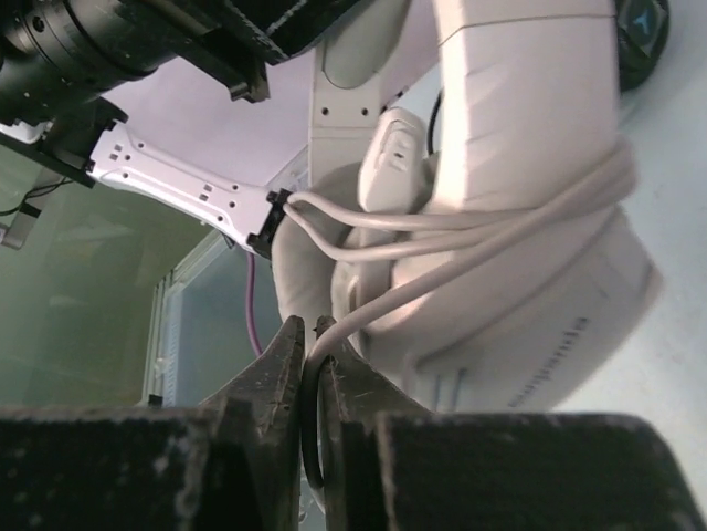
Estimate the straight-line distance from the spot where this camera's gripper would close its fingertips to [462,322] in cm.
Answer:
4.9

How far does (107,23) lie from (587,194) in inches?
7.13

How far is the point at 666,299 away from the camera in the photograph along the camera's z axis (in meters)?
0.35

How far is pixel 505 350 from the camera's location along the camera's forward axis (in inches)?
5.00

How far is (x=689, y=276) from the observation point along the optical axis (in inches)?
13.50

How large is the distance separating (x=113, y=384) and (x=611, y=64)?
1.78 m

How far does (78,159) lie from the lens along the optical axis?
1.520ft

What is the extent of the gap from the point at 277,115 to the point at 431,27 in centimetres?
25.6

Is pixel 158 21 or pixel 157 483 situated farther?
pixel 158 21

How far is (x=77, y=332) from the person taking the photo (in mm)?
1407

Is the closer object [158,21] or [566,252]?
[566,252]

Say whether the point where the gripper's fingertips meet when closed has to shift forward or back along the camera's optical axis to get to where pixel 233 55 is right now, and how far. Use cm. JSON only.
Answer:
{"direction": "forward", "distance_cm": 5.1}

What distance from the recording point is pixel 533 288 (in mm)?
118

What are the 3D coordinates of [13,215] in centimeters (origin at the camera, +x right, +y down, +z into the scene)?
(-55.6, -8.3, 72.7)

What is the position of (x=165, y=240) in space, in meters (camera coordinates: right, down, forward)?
(-0.514, -0.068, 1.256)

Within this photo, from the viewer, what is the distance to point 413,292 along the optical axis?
4.52 inches

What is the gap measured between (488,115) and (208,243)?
869 mm

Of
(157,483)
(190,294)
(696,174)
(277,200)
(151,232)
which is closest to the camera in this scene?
(157,483)

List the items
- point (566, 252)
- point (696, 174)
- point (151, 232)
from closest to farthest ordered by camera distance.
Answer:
point (566, 252) → point (696, 174) → point (151, 232)

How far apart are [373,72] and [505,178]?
0.15 meters

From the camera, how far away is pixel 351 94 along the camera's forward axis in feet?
0.82

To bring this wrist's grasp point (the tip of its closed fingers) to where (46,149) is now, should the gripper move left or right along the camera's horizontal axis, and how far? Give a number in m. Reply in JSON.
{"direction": "left", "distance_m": 0.297}

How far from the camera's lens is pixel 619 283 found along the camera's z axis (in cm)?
12.3

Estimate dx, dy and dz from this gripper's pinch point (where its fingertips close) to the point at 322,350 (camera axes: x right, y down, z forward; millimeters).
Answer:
(7, 1, -42)

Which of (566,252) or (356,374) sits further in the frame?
(566,252)

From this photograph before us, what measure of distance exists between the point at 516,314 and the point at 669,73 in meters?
0.40

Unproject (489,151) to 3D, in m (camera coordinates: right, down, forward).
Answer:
(0.031, -0.027, 0.113)
